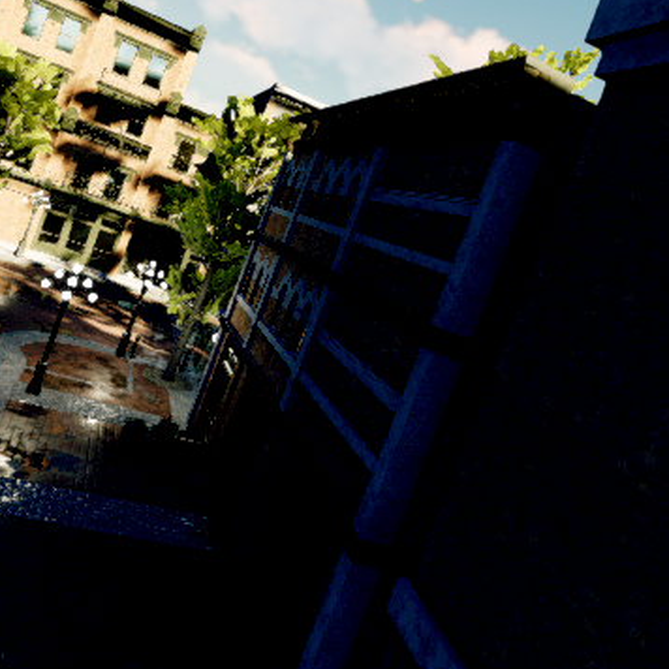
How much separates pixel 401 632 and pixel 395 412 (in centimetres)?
250

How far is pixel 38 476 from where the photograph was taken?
12791 mm

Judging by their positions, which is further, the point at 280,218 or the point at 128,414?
the point at 128,414

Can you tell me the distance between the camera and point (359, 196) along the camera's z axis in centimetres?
1116

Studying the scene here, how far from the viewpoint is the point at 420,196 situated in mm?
9280

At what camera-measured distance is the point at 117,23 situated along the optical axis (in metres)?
31.1

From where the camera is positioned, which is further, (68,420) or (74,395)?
(74,395)

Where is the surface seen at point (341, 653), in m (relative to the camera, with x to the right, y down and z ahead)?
(0.04, 3.98, 8.41)

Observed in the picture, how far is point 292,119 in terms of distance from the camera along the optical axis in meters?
16.7

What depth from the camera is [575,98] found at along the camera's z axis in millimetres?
7137

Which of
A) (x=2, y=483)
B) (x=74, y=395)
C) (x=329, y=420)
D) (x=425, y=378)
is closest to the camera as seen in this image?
(x=425, y=378)

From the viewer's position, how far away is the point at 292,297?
13.5m

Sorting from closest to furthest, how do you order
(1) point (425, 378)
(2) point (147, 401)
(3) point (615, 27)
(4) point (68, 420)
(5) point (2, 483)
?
(3) point (615, 27), (1) point (425, 378), (5) point (2, 483), (4) point (68, 420), (2) point (147, 401)

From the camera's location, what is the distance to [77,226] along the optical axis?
3361cm

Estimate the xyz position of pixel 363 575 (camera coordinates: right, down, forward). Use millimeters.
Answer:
(326, 2976, 8206)

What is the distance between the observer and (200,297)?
20853mm

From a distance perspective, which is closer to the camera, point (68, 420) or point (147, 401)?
point (68, 420)

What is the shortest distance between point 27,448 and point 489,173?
11.7 m

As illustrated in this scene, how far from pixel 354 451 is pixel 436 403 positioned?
1794mm

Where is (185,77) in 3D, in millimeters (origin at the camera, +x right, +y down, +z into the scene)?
(-8821, -15088, 32956)

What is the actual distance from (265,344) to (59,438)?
18.0 feet

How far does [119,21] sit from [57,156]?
8.46m

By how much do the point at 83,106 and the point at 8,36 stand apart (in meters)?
5.17
